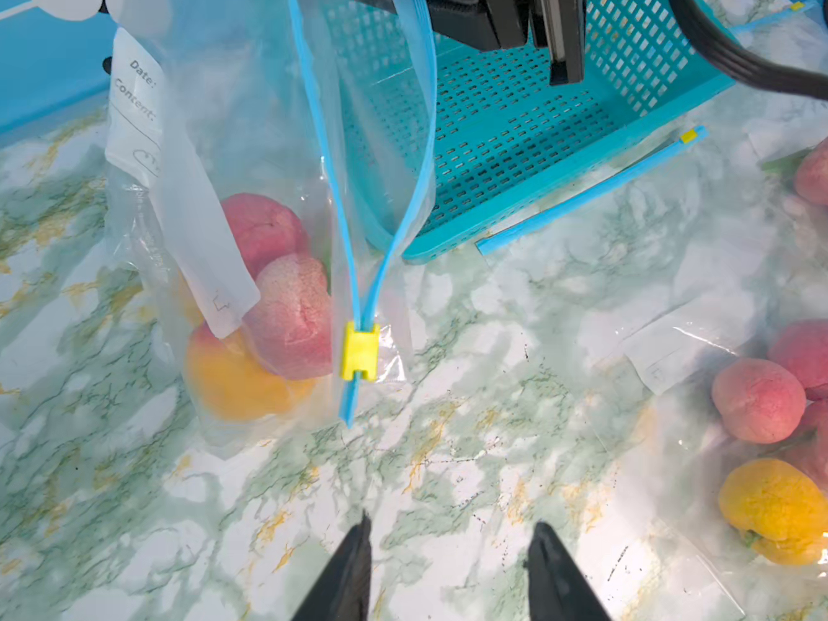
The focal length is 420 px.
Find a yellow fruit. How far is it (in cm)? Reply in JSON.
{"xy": [773, 504], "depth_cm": 28.5}
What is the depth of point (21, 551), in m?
0.30
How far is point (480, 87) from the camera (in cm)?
45.4
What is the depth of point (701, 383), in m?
0.36
